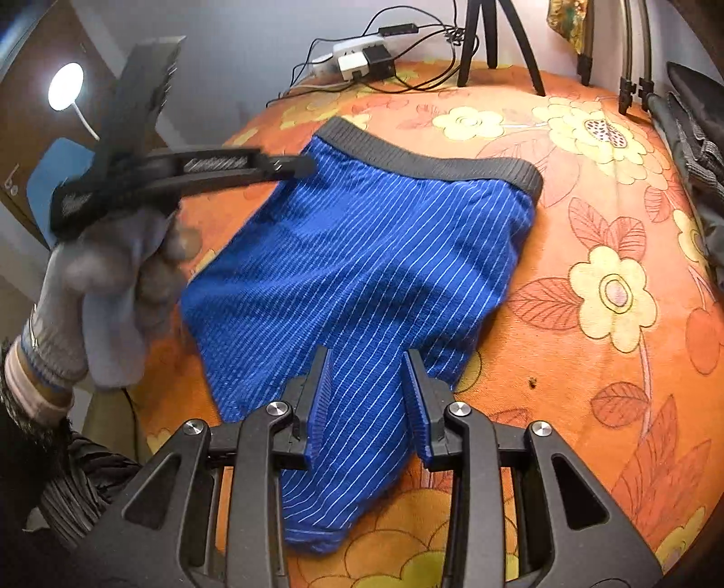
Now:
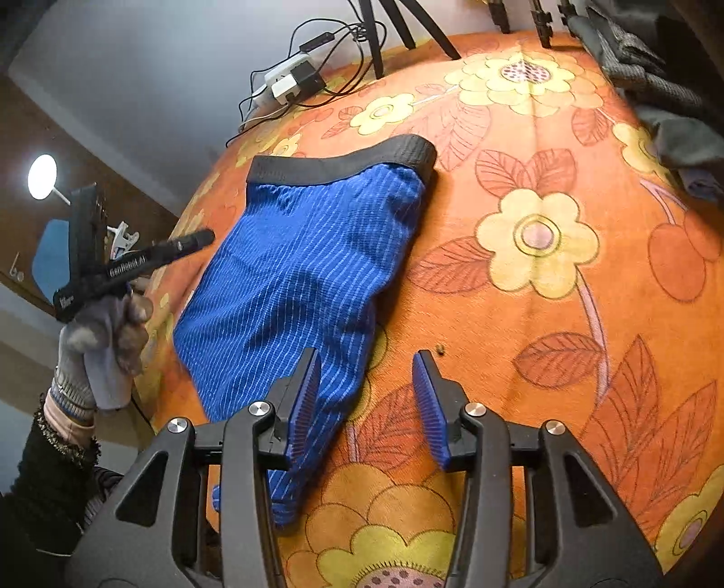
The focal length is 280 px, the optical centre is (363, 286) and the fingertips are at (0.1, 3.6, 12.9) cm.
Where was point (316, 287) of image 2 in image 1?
[418, 290]
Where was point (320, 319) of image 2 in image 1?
[413, 326]
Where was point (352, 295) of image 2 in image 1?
[464, 310]
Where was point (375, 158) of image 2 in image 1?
[489, 172]
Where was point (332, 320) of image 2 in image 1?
[434, 332]
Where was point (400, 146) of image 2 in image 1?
[518, 170]
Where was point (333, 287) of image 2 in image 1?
[444, 296]
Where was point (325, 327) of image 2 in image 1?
[421, 337]
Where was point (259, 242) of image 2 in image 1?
[318, 217]
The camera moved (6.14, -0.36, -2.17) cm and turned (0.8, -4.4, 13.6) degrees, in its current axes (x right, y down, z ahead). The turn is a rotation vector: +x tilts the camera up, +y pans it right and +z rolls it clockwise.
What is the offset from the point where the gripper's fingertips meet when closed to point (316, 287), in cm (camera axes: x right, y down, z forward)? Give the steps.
Same point in image 1: (418, 290)
Lens distortion: small
Corrected for the turn = (418, 290) rotated by (-0.8, 4.4, -13.6) degrees = (440, 278)
Shift in x = 440 - 316 = 124 px
Pixels from centre = 440 - 363 = 77 px
Depth = (focal length * move right - pixels from centre * move ahead) / shift = (280 * 6.14 - 77 * (-2.17)) / 124 = (1719.2 - (-167.09)) / 124 = 1886.29 / 124 = 15.2 cm
Right of the camera = (x - centre x) * depth / focal length = (316 - 363) * 15.2 / 280 = -2.6 cm
Down from the camera = (y - centre y) * depth / focal length = (287 - 286) * 15.2 / 280 = 0.1 cm
Offset = (right, down, depth) - fingertips = (-2.6, 0.1, 15.2) - (0.1, 3.6, 12.9) = (-2.7, -3.5, 2.3) cm
Between the fingers? no
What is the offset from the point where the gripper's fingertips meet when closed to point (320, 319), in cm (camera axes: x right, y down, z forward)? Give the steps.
Same point in image 1: (413, 326)
Lens distortion: small
Corrected for the turn = (413, 326) rotated by (-0.8, 4.4, -13.6) degrees = (444, 315)
Shift in x = 444 - 320 = 124 px
Pixels from centre = 444 - 363 = 81 px
Depth = (focal length * move right - pixels from centre * move ahead) / shift = (280 * 6.14 - 81 * (-2.17)) / 124 = (1719.2 - (-175.77)) / 124 = 1894.97 / 124 = 15.3 cm
Right of the camera = (x - centre x) * depth / focal length = (320 - 363) * 15.3 / 280 = -2.3 cm
Down from the camera = (y - centre y) * depth / focal length = (319 - 286) * 15.3 / 280 = 1.8 cm
Offset = (right, down, depth) - fingertips = (-2.3, 1.8, 15.3) - (0.1, 3.6, 12.9) = (-2.4, -1.8, 2.4) cm
Between the fingers? no
